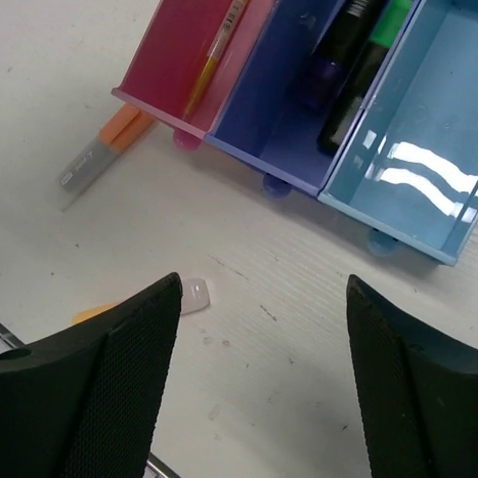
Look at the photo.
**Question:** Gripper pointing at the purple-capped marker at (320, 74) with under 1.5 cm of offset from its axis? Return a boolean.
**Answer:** False

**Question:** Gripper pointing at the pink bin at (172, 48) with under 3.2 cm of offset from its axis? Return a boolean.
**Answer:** False

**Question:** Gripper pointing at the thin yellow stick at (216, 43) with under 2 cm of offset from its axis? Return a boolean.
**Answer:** False

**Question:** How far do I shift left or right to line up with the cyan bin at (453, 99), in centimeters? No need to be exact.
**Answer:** Right: 12 cm.

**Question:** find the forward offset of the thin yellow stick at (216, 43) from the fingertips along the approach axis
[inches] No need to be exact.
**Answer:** 9 in.

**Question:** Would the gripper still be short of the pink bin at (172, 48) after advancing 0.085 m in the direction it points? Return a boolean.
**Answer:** True

